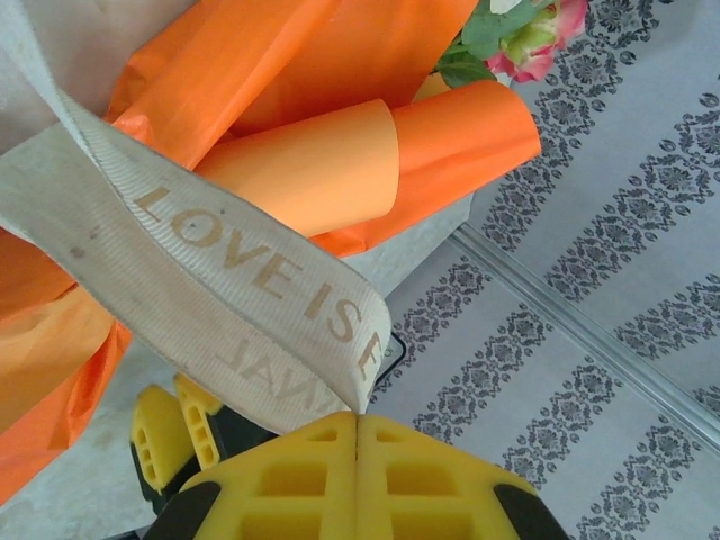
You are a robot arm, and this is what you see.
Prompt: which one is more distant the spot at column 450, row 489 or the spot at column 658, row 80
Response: the spot at column 658, row 80

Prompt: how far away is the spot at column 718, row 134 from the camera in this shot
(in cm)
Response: around 39.0 cm

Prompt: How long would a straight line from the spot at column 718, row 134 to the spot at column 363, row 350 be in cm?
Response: around 45.6 cm

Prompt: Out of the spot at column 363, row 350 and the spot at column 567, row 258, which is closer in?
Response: the spot at column 363, row 350

